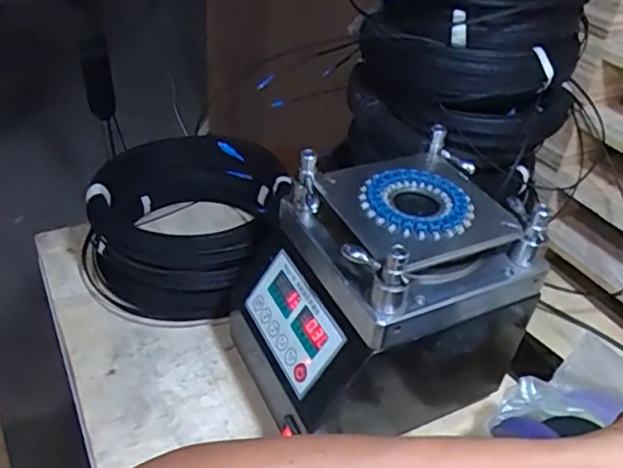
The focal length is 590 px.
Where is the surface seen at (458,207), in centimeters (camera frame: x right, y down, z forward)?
(15.4, -2.8, 61.9)

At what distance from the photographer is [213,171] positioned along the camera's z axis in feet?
3.31

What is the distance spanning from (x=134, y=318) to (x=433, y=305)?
1.486ft

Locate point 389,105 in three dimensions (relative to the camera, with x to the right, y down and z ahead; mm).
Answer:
(120, -197, 909)

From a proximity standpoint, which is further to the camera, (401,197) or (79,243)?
(79,243)

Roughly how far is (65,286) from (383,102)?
1.828ft

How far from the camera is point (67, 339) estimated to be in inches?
31.46

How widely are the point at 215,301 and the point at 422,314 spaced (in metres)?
0.36

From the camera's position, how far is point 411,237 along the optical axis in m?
0.59

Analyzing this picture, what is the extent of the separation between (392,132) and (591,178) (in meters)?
0.38

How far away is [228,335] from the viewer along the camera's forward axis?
2.697 feet

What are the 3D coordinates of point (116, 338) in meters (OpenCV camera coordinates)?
(-0.265, 0.142, 0.804)

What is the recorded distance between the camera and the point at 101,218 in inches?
33.86

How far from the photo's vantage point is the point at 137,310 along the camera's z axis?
833mm

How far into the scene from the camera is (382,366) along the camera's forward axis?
2.416 ft

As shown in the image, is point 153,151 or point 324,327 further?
point 153,151

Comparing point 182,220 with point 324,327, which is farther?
point 182,220

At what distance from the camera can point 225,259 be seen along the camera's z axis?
2.578ft

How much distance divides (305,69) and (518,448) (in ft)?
4.02

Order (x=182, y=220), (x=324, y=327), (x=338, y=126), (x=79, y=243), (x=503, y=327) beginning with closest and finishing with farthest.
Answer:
1. (x=324, y=327)
2. (x=503, y=327)
3. (x=79, y=243)
4. (x=182, y=220)
5. (x=338, y=126)

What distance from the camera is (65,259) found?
926 millimetres

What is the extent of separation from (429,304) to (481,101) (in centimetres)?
41.7

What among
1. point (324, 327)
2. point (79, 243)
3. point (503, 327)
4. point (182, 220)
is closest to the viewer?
point (324, 327)
